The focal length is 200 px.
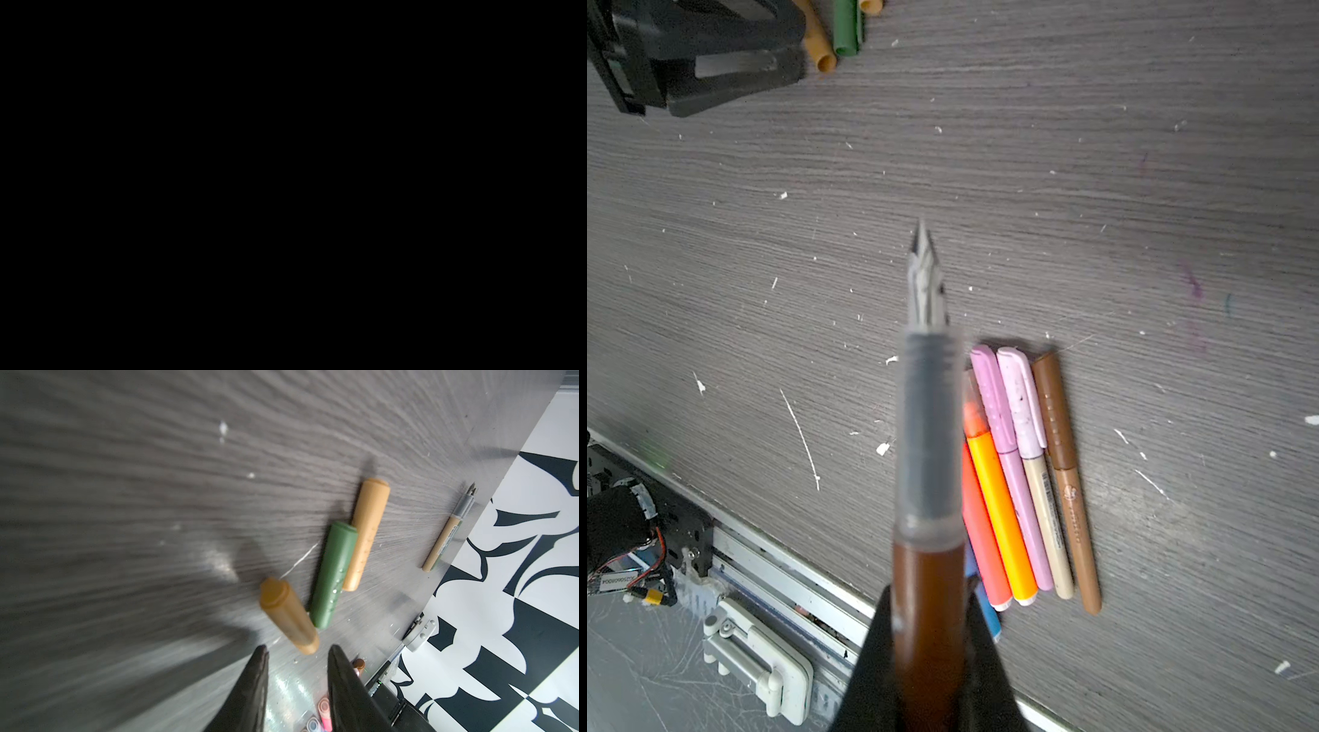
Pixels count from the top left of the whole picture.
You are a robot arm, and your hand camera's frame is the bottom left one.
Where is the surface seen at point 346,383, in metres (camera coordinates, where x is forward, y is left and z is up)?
(0.065, -0.016, 0.048)

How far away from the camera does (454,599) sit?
0.652 m

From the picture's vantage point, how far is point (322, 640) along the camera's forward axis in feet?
0.515

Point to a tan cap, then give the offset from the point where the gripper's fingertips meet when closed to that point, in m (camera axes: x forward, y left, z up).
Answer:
[366, 533], offset (0.002, -0.034, 0.055)

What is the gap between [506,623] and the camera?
569 mm

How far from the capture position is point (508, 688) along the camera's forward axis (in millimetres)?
574

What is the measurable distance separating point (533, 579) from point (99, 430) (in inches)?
32.55

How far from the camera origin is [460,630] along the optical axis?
64.4 cm

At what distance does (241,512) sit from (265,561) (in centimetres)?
2.2

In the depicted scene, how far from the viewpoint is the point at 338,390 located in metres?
0.064

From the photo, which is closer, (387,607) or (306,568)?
(306,568)

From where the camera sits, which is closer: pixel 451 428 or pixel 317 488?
pixel 317 488

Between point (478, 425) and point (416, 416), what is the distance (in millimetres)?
131

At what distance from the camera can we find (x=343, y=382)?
0.064 meters

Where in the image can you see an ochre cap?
(288,616)

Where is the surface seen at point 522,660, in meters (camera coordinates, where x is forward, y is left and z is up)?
(0.550, -0.616, -0.300)

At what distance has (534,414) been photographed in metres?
0.380

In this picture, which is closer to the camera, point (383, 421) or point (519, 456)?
point (383, 421)

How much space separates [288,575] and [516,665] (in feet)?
2.719

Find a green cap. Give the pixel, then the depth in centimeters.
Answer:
(334, 574), 9.4 centimeters
